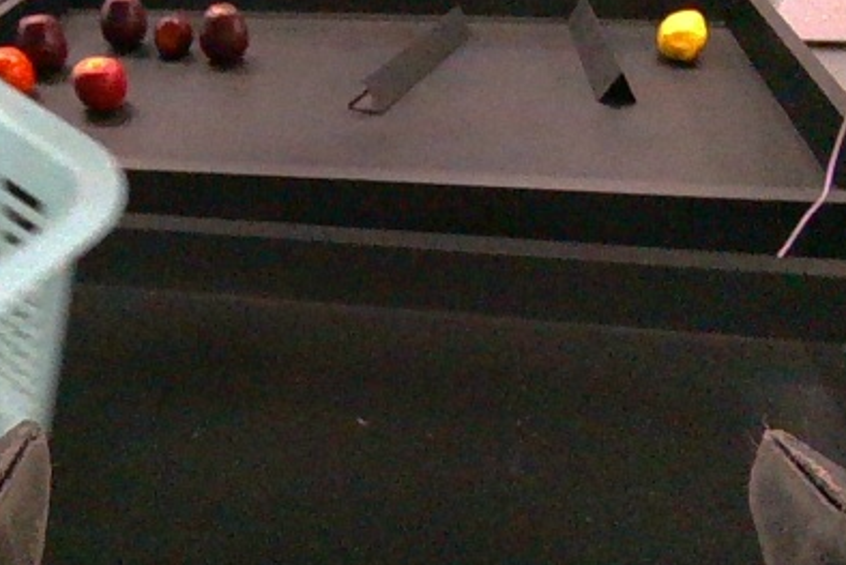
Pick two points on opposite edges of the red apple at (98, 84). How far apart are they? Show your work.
Actual size ≈ 7.6 cm
Opposite edges: (98, 56), (98, 110)
Apparent size = 110 − 56 = 54 px
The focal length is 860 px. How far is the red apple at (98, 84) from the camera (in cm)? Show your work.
Distance from the camera = focal length × actual size ÷ apparent size = 860 × 7.6 ÷ 54 = 121.0 cm
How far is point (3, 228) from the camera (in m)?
0.411
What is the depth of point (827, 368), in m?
0.723
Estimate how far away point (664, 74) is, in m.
1.231
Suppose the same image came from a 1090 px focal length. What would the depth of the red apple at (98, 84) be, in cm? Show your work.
Distance from the camera = focal length × actual size ÷ apparent size = 1090 × 7.6 ÷ 54 = 153.4 cm
